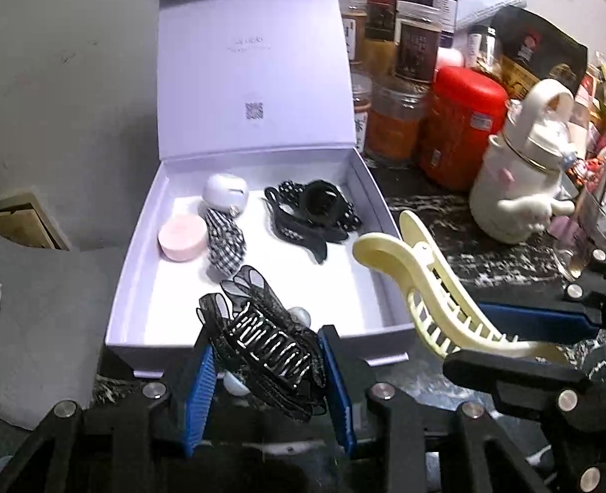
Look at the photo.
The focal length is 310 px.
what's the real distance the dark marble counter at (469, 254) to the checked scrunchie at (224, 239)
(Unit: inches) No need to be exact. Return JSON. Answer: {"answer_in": 10}
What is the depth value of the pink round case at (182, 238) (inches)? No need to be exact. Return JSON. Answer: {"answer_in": 11}
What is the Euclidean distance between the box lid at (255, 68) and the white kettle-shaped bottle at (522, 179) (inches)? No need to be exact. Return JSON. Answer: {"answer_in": 12}
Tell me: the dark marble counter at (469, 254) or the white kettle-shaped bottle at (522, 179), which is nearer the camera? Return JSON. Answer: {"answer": "white kettle-shaped bottle"}
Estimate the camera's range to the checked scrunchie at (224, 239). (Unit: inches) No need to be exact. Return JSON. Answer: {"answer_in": 11}
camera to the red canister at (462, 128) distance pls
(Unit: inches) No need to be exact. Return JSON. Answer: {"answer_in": 12}
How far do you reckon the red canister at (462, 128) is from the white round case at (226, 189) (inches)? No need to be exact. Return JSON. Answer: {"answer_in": 11}
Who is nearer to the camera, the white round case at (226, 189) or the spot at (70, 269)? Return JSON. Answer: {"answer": "white round case at (226, 189)"}
